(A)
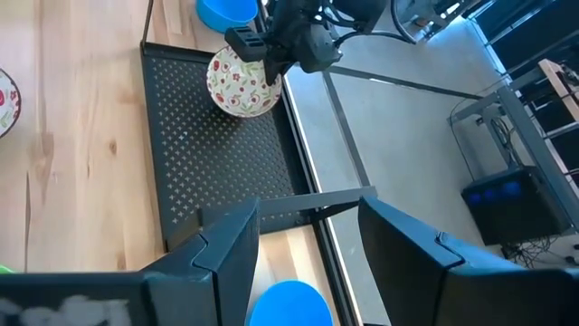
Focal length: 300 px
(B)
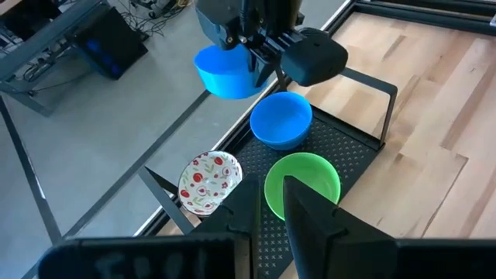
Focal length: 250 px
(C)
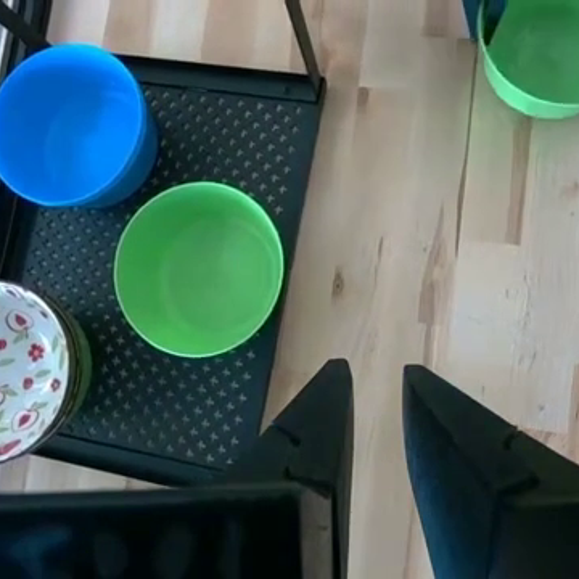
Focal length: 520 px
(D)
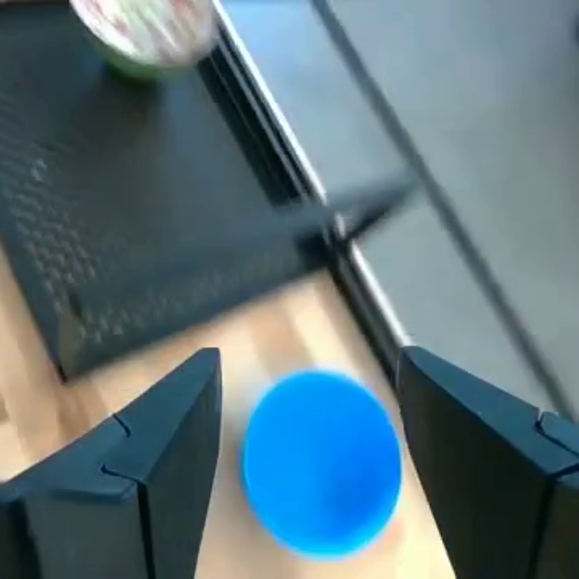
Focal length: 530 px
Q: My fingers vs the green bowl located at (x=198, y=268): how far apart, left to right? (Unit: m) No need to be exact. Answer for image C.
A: 0.11 m to the left
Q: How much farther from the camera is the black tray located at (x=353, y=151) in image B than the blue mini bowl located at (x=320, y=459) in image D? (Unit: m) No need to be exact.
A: 0.06 m
